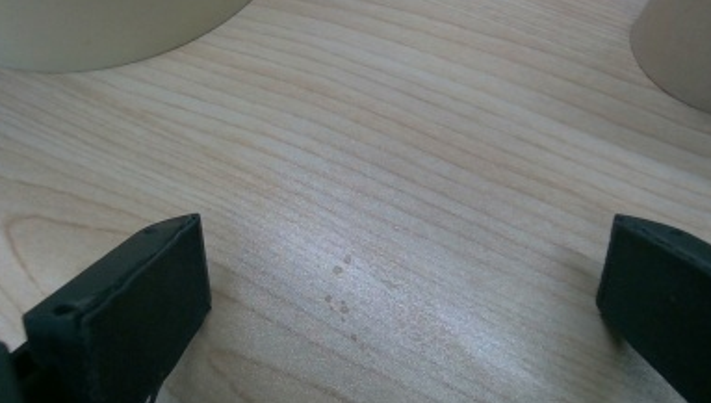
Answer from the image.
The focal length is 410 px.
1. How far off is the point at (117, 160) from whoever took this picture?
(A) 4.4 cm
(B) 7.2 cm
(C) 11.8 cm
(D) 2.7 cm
(C) 11.8 cm
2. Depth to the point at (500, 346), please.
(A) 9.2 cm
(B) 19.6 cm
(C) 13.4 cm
(A) 9.2 cm
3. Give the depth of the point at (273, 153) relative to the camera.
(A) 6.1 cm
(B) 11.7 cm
(B) 11.7 cm
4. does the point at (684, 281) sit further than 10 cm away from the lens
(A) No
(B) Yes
(A) No
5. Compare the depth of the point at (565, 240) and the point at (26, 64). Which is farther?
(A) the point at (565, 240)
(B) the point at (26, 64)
(B) the point at (26, 64)
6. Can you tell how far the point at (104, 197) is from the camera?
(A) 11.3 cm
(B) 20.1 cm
(A) 11.3 cm
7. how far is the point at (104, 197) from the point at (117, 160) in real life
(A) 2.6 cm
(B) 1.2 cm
(B) 1.2 cm
